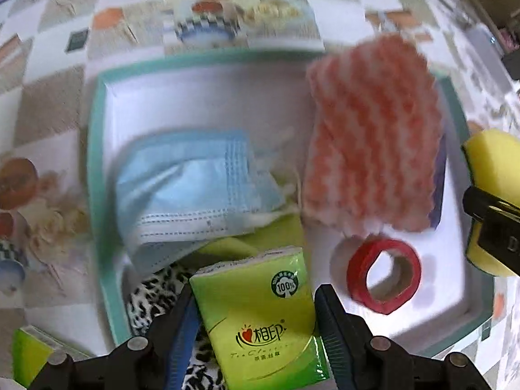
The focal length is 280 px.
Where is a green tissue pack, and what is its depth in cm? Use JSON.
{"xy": [255, 304], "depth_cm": 10.3}
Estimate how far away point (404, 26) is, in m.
0.219
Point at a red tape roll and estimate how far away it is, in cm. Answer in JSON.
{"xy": [368, 252], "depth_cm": 16.9}
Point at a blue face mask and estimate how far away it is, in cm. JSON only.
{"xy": [187, 189], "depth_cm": 13.0}
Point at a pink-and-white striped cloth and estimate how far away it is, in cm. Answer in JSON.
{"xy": [378, 126], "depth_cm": 14.7}
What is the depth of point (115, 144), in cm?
16.0
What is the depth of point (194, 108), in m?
0.171
